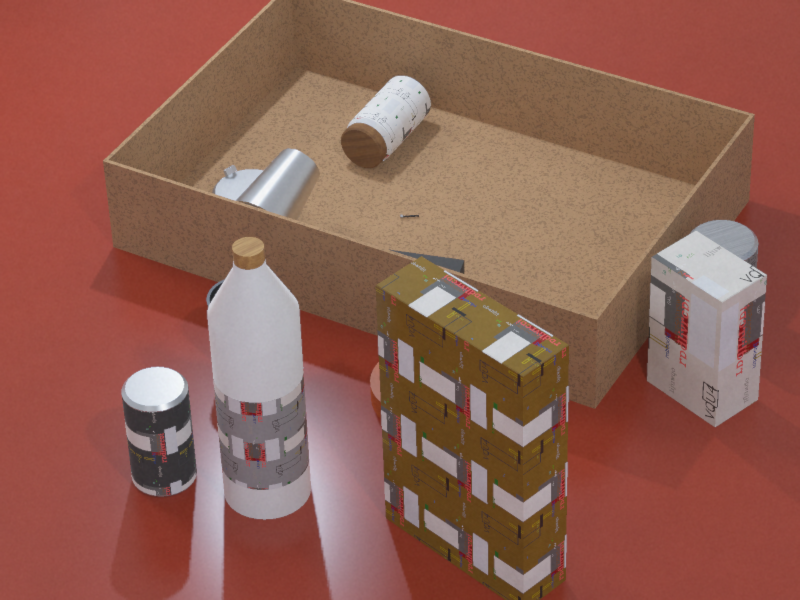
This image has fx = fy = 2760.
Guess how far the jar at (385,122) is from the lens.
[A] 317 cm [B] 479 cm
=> [A] 317 cm
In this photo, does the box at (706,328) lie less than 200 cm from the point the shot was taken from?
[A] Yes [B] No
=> [B] No
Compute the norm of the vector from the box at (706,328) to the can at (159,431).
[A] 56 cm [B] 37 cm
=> [A] 56 cm
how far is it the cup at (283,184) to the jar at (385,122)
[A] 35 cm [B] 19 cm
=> [B] 19 cm
